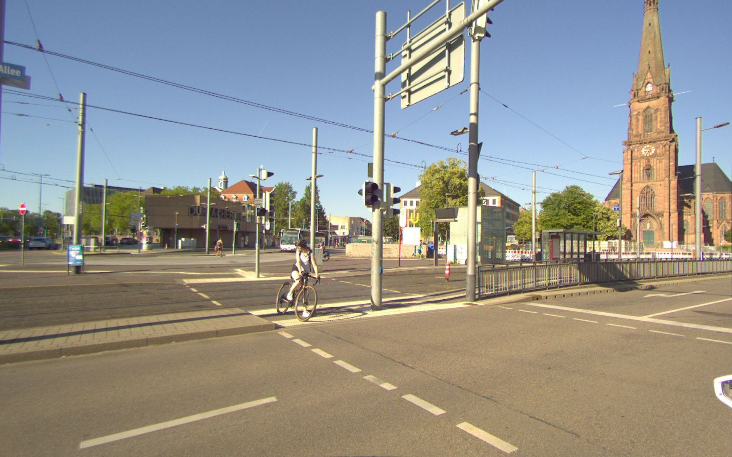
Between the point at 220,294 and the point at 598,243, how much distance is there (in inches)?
2116

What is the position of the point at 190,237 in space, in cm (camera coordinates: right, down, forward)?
(-2535, 87, 5352)

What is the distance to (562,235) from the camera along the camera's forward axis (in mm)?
33676

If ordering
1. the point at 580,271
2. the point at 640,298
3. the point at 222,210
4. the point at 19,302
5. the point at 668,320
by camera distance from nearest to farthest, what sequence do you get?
the point at 668,320, the point at 19,302, the point at 640,298, the point at 580,271, the point at 222,210

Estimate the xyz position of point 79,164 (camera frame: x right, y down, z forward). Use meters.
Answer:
(-12.77, -2.82, 16.55)

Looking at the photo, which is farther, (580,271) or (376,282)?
(580,271)

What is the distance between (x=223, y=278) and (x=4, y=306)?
6.77 m

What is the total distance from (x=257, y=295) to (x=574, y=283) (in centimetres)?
1114

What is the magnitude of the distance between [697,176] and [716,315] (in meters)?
20.7

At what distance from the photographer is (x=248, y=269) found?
1814 centimetres

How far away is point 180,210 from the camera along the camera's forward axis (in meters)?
55.3

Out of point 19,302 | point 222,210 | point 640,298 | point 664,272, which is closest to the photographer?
point 19,302

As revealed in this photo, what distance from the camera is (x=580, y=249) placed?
4250 cm

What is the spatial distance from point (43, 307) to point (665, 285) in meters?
21.2

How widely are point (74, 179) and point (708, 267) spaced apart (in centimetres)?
3466

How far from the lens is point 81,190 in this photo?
16.8 metres

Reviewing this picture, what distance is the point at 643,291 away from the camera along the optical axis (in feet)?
43.2

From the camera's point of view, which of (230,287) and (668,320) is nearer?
(668,320)

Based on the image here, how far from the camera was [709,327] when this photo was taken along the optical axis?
7076 millimetres

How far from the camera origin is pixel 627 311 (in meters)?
8.85

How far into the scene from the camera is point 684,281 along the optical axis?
689 inches

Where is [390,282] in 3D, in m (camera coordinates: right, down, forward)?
(0.85, 1.97, 14.96)

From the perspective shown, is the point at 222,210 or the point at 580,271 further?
the point at 222,210
